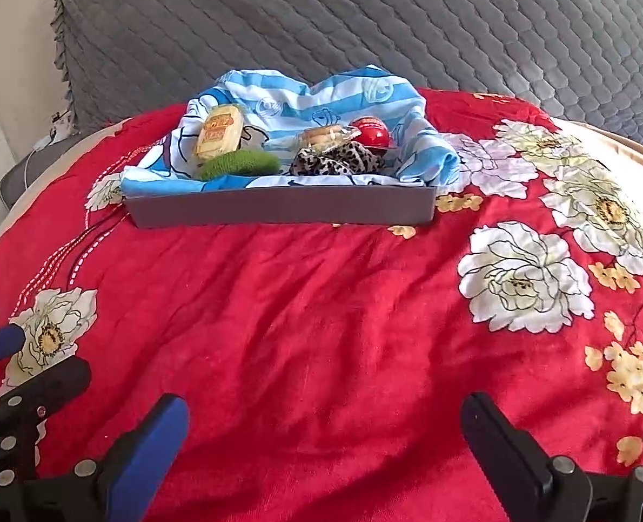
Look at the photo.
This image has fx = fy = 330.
> What depth does the camera see the spot at (258, 292) at?
A) 22.3 cm
B) 42.3 cm
C) 80.0 cm
A
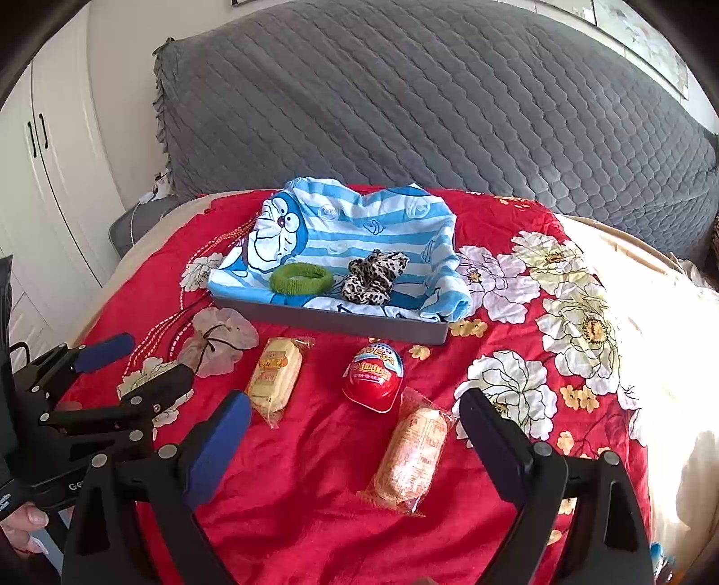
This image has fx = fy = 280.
> What depth does the camera see the spot at (403, 407) at?
A) 47.7 cm
B) 10.8 cm
C) 100.5 cm
D) 22.7 cm
D
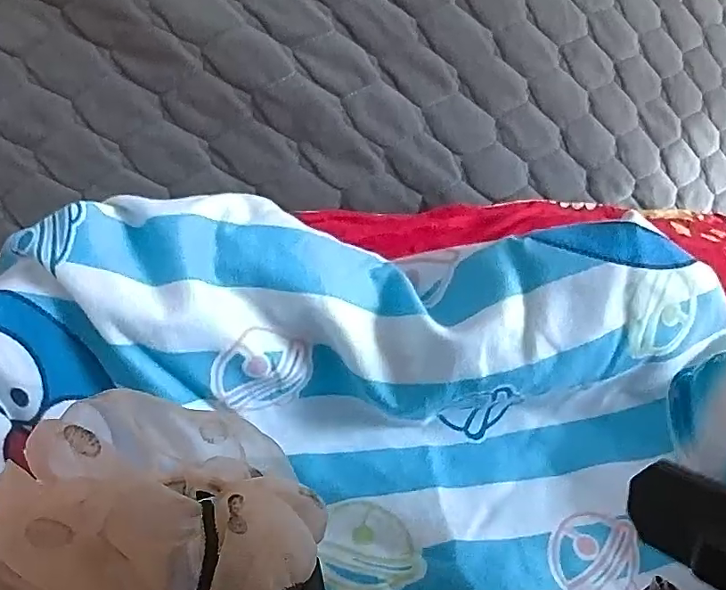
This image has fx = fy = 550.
> What depth does the camera see the spot at (594, 208) at?
A) 23.8 cm
B) 125.6 cm
C) 41.4 cm
D) 72.2 cm
C
